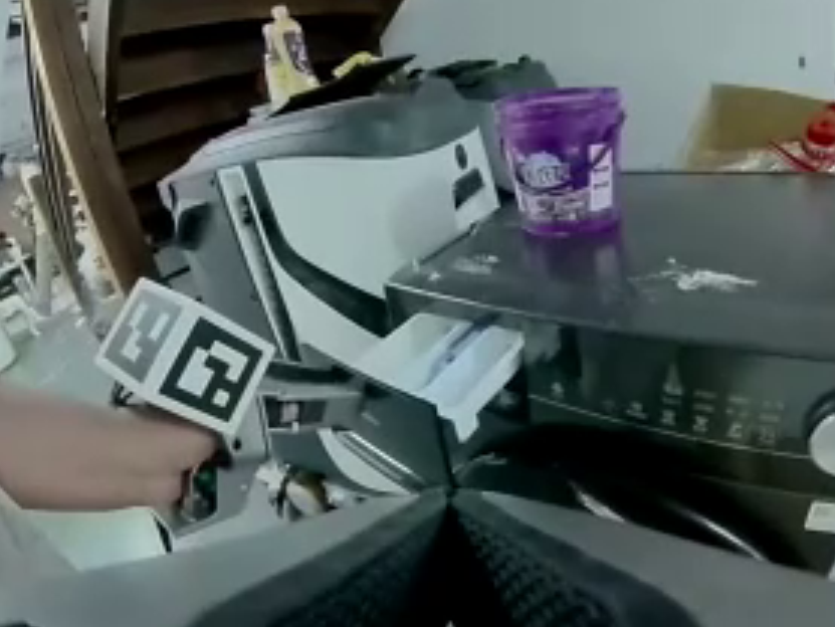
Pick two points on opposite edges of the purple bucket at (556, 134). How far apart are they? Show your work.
Actual size ≈ 13.4 cm
Edges: (510, 170), (615, 155)
Apparent size = √((615 − 510)² + (170 − 155)²) = 106 px
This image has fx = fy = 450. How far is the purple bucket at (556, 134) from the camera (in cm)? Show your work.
Distance = focal length × actual size / apparent size = 450 × 13.4 / 106 = 56.9 cm
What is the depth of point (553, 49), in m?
1.68
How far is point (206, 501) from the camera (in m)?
0.28
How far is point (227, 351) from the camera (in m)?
0.26
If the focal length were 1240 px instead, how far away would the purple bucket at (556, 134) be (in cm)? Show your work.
Distance = focal length × actual size / apparent size = 1240 × 13.4 / 106 = 156.8 cm
